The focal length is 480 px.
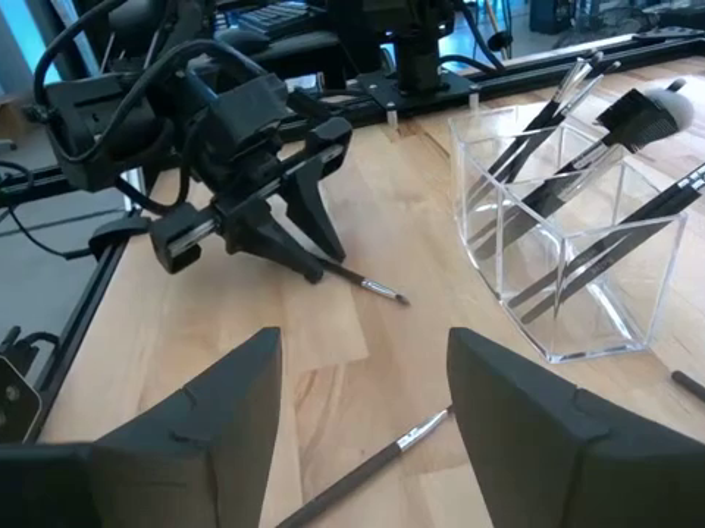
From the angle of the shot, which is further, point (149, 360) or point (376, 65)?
point (376, 65)

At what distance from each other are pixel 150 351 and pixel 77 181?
133 mm

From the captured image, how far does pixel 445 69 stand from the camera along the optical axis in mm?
678

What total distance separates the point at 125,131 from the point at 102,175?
0.116 ft

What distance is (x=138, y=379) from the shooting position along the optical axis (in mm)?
289

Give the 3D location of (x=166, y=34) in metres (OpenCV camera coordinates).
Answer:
(-0.130, -0.160, 0.324)

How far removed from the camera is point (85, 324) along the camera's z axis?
34.3cm

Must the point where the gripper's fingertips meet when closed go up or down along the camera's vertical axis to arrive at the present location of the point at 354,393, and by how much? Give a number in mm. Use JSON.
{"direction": "down", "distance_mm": 51}

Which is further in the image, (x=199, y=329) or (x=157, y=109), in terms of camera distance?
(x=157, y=109)

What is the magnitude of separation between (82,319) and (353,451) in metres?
0.246

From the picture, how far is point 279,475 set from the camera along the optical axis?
221mm

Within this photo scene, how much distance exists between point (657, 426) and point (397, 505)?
0.521 ft

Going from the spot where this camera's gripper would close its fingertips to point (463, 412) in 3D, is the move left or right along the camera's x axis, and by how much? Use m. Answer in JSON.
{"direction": "right", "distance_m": 0.018}

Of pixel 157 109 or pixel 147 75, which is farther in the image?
pixel 157 109

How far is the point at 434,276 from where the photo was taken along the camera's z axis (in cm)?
33.3

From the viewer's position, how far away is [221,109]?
0.303m

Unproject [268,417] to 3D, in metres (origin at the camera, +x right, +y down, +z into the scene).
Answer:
(-0.016, 0.028, 0.087)

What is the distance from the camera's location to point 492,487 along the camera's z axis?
8.6cm

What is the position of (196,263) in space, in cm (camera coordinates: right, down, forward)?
(-13.3, -0.1, 39.7)

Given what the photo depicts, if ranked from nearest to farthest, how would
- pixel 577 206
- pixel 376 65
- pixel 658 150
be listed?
1. pixel 577 206
2. pixel 658 150
3. pixel 376 65

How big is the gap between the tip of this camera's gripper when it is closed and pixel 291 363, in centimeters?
18.2

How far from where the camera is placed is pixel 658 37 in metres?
0.676

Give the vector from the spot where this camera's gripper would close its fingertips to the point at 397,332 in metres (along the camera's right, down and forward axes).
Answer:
(0.023, 0.022, 0.182)

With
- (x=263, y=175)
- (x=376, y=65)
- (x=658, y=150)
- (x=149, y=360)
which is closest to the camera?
(x=149, y=360)

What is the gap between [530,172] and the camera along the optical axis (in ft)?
1.179

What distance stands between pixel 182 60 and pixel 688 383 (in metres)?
0.357
